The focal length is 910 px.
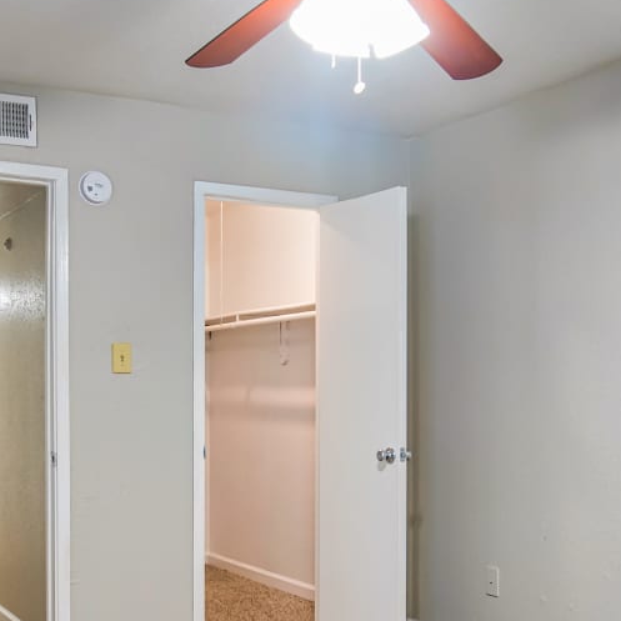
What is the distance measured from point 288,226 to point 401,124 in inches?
43.6

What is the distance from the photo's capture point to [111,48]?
9.86 ft

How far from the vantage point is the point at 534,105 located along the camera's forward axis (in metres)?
3.76

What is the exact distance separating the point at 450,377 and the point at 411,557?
2.82 feet

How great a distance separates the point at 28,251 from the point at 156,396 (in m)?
1.10

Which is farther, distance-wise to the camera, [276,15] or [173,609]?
[173,609]

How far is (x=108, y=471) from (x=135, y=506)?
185mm

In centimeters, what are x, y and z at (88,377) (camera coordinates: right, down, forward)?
(-86, 26, 342)

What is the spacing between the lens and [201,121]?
3.77 m

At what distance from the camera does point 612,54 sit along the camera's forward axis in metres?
3.32

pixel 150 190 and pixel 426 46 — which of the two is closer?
pixel 426 46

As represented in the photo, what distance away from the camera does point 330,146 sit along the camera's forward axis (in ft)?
13.6

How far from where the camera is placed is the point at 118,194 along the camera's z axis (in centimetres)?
353

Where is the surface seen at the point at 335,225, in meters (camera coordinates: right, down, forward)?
(0.10, -0.37, 3.98)

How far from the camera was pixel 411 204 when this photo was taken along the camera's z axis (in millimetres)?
4349

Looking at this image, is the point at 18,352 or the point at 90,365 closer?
the point at 90,365

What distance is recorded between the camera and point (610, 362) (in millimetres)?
3414

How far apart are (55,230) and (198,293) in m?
0.65

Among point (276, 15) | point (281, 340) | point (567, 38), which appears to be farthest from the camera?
point (281, 340)

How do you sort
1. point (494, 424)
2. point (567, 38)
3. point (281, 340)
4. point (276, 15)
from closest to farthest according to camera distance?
point (276, 15) < point (567, 38) < point (494, 424) < point (281, 340)

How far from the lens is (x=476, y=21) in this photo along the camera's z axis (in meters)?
2.95

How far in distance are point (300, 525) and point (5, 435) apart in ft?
5.34

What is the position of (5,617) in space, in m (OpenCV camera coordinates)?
(-1.47, 1.49, 4.23)
